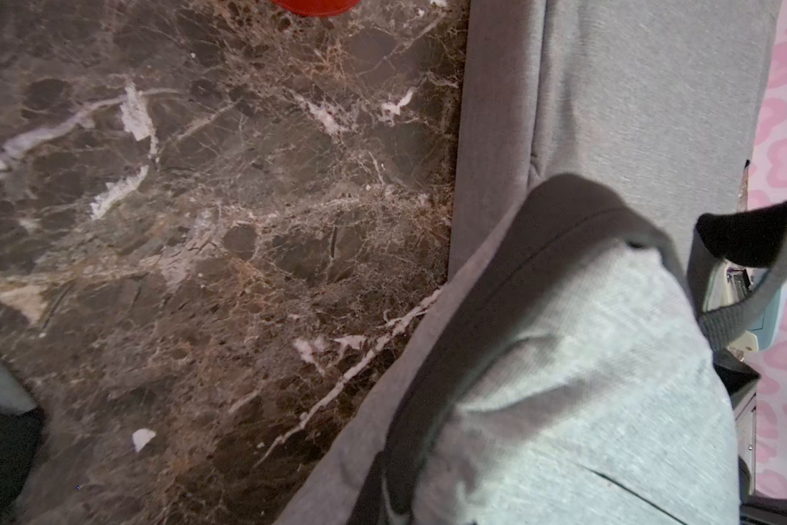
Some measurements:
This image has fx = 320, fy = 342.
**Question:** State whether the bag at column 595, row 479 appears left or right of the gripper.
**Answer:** right

